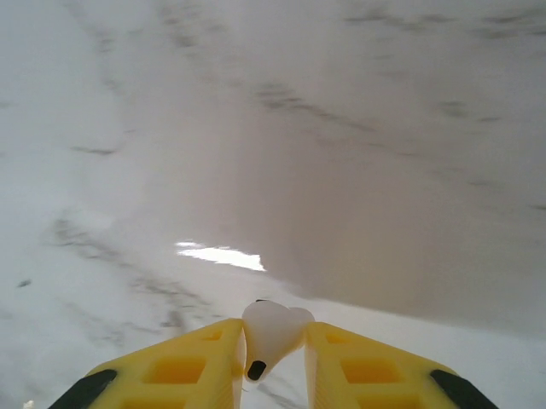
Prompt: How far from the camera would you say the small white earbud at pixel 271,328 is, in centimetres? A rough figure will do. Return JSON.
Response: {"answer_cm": 9}

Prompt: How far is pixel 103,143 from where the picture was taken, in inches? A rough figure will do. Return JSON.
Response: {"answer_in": 4}

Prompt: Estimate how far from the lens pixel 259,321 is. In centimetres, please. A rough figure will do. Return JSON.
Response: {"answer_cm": 10}

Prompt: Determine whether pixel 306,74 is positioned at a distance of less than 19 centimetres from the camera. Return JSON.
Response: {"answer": true}

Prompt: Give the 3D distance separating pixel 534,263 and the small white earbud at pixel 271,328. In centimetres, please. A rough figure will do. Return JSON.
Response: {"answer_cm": 7}

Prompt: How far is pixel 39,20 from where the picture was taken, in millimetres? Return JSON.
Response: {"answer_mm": 101}

